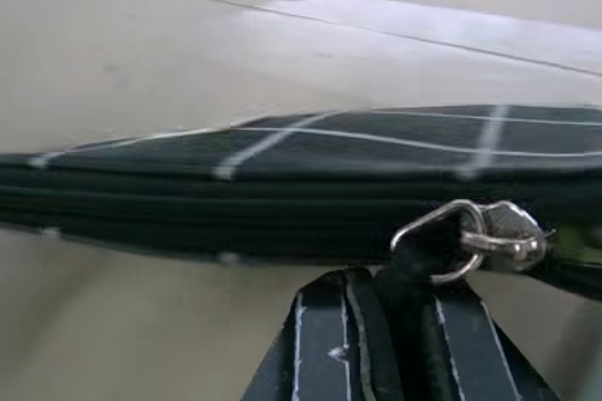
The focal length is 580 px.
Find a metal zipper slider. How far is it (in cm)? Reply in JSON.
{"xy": [499, 236], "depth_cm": 8.1}
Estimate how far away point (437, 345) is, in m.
0.07
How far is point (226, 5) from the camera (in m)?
0.27
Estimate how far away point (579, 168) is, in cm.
8.1
